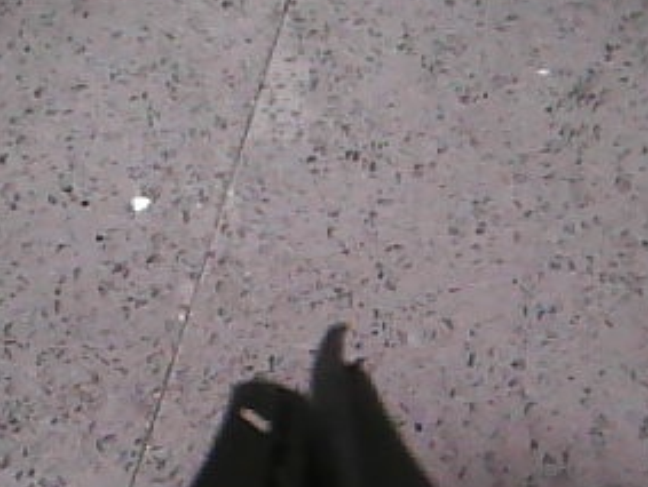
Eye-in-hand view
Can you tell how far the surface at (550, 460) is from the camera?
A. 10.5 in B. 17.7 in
A
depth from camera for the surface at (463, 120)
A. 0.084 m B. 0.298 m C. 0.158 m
B
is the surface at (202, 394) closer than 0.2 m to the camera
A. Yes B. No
B
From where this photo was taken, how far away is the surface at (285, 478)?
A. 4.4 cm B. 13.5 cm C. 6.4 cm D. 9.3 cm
D
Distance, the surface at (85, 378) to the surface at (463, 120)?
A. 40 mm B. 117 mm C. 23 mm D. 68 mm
B
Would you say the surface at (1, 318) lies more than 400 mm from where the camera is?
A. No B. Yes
A
